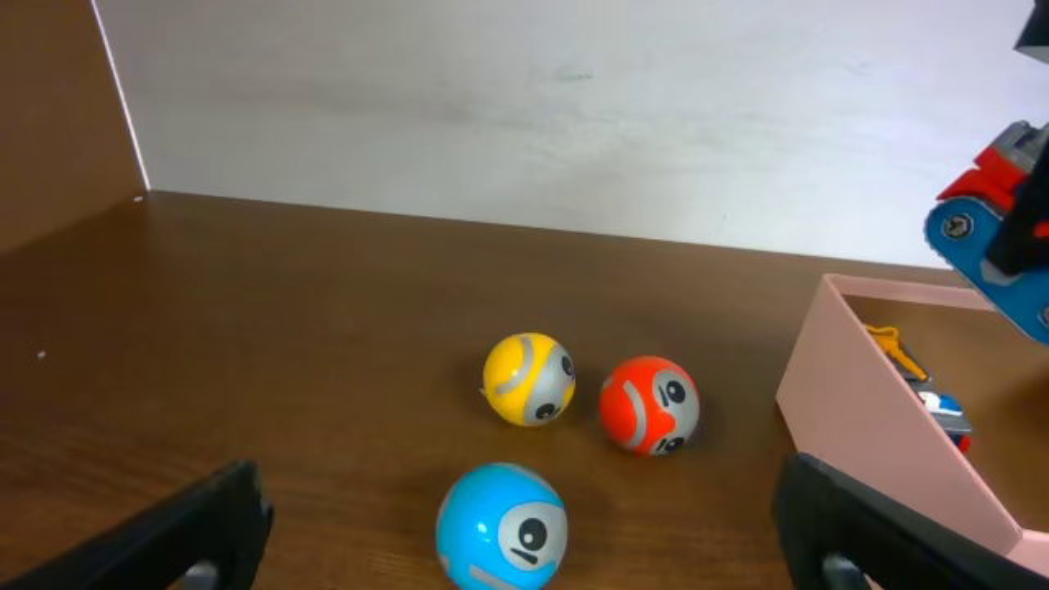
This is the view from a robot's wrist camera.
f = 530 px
Judging by the image, how wide do you think the yellow ball at (530, 369) is? In cm, please. Looks like 5.6 cm.
